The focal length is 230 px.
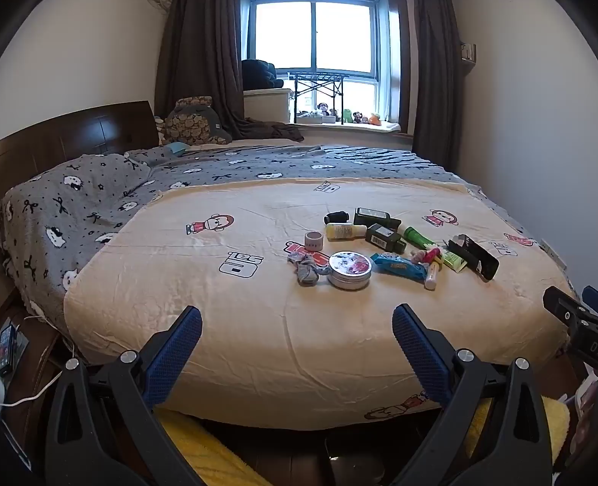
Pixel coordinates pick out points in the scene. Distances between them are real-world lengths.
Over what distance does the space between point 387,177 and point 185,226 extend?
69.6 cm

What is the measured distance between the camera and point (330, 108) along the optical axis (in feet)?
7.293

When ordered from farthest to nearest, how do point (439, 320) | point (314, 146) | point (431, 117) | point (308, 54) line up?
point (308, 54) > point (431, 117) > point (314, 146) > point (439, 320)

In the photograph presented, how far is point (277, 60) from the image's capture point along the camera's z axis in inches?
77.14

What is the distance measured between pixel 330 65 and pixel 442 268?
2.568m

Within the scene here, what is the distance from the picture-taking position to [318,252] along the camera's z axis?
0.420 metres

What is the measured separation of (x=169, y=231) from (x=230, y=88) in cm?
148.6

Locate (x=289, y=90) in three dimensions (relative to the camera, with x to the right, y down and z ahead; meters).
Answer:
(-0.077, -1.237, 1.614)

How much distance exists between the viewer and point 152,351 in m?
0.068

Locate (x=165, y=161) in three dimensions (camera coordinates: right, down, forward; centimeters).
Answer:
(-77.2, -47.0, 113.5)

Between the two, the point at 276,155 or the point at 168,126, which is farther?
the point at 168,126

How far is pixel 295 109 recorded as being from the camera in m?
1.809

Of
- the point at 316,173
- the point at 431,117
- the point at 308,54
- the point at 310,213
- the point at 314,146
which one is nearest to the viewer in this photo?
the point at 310,213

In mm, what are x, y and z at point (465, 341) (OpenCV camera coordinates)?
(241, 143, 253)

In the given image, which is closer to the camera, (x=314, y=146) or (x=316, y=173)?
(x=316, y=173)

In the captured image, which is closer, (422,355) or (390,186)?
(422,355)

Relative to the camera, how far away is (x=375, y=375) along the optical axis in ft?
0.838

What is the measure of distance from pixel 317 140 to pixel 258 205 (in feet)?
4.527

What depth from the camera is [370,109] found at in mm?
2251

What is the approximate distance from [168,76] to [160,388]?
7.293 feet

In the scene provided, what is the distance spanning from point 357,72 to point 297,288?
265.3cm

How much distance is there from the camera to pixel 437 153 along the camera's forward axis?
1.572m

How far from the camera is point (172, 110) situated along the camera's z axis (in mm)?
1519
